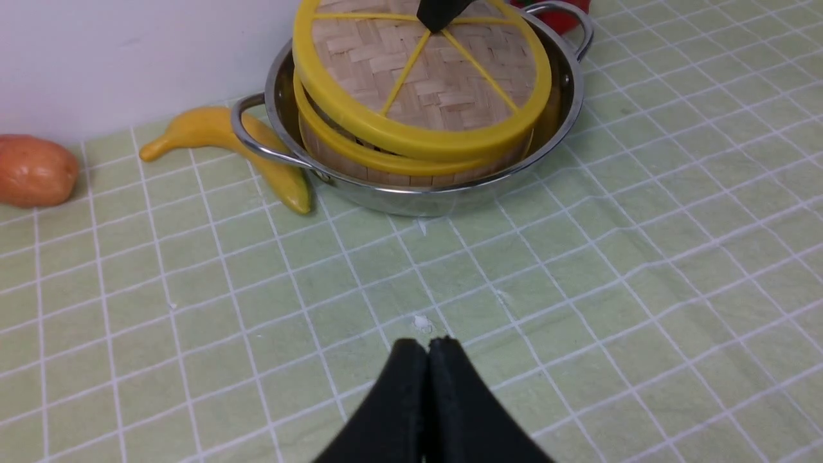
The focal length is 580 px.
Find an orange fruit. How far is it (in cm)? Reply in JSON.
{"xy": [35, 171], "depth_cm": 49.1}
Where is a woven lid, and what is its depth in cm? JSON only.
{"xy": [443, 96], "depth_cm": 45.6}
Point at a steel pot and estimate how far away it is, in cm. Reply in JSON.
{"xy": [566, 108], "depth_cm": 49.0}
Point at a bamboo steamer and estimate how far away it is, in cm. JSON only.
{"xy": [360, 163], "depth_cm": 45.3}
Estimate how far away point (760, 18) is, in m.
0.69
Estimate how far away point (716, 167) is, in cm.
53.9
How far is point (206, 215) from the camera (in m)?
0.51
